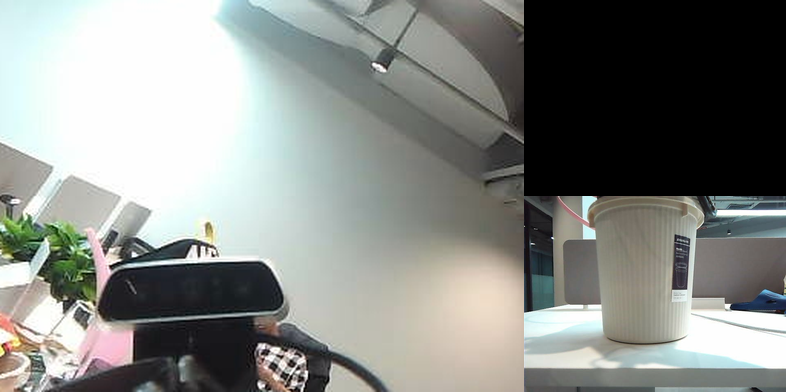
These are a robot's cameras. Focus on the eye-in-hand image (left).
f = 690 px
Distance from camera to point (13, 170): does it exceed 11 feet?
No.
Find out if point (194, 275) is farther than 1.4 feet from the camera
No.
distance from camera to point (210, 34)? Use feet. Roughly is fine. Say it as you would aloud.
Seventeen feet.
